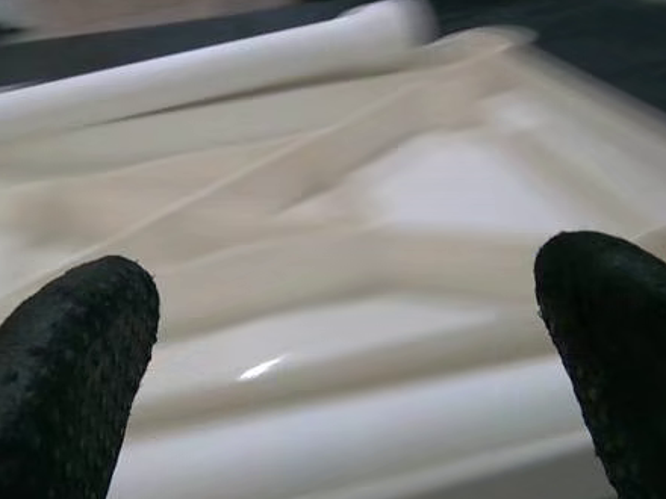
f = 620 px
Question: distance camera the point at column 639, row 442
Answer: 7.6 centimetres

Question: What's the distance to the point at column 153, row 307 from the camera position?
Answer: 9.8 centimetres

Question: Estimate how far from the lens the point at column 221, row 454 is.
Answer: 14.7 centimetres

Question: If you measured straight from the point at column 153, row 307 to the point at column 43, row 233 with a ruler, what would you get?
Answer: 21.6 centimetres

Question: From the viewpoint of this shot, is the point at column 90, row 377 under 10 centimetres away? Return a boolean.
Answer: True

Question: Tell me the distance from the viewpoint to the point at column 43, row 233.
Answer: 28.5 centimetres

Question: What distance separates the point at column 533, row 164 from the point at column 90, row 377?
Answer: 29.9 centimetres

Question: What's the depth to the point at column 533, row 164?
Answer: 33.3 centimetres

